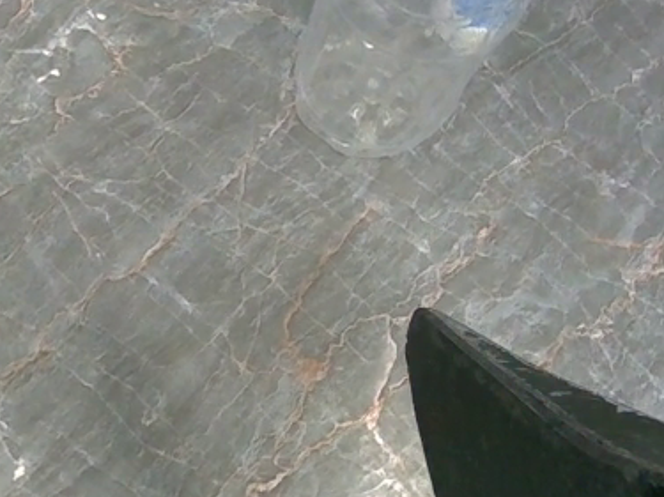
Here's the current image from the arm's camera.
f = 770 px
Q: Find how much deeper the point at column 80, row 363 is than the point at column 602, row 457 in this image. (in m)
A: 0.171 m
Q: What's the z-distance of the point at column 512, row 393 from the camera? (in m)
A: 0.110 m
Q: Does the gap between the lens and the point at column 77, row 299 exceed 0.13 m?
A: yes
Q: Relative to the camera, is the point at column 381, row 0 nearer than the point at column 147, row 483?
A: yes
